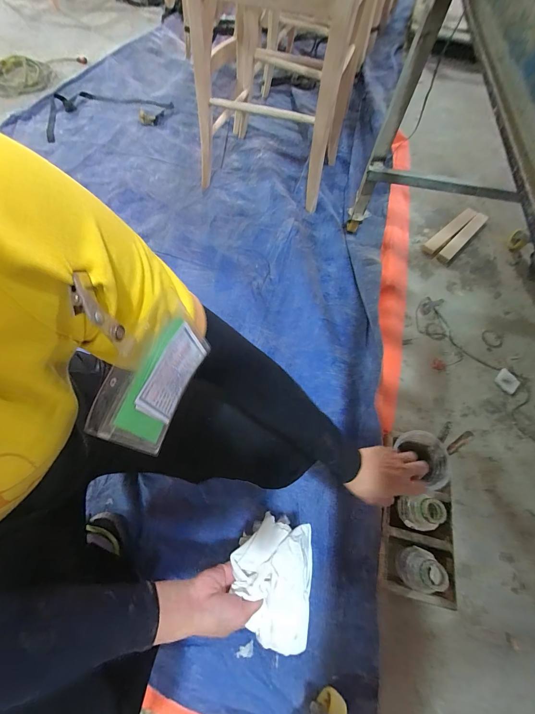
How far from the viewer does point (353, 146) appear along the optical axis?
4.420ft

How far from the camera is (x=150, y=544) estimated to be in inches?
24.50

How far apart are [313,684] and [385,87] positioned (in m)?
2.48

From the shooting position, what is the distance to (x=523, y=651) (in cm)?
58.4

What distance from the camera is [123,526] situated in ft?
2.08

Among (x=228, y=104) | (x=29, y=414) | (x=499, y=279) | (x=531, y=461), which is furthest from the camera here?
(x=499, y=279)

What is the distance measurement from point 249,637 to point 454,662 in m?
0.41

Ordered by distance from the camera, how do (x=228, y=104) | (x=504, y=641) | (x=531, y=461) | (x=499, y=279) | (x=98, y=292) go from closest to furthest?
(x=98, y=292) < (x=504, y=641) < (x=531, y=461) < (x=228, y=104) < (x=499, y=279)

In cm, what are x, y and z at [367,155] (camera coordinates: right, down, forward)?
(43.2, -87.3, 125.5)

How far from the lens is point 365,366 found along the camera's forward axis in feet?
2.78

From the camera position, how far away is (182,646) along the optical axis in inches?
22.01

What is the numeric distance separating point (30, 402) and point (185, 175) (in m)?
1.38

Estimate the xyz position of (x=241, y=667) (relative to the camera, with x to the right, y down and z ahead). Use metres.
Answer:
(-0.049, 0.586, 0.547)

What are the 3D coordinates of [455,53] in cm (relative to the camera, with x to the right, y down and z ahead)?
(100.8, -163.3, 155.7)

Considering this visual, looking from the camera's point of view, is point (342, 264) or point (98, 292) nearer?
point (98, 292)

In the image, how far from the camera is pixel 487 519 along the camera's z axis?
695mm

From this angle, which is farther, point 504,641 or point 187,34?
point 187,34

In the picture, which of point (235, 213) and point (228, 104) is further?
point (235, 213)

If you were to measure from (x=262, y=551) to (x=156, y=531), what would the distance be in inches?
13.52

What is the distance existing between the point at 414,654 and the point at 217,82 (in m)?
2.52

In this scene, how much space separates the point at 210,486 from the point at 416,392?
61.8 cm

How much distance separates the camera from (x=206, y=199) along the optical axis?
1188 millimetres

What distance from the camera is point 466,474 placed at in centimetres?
73.7
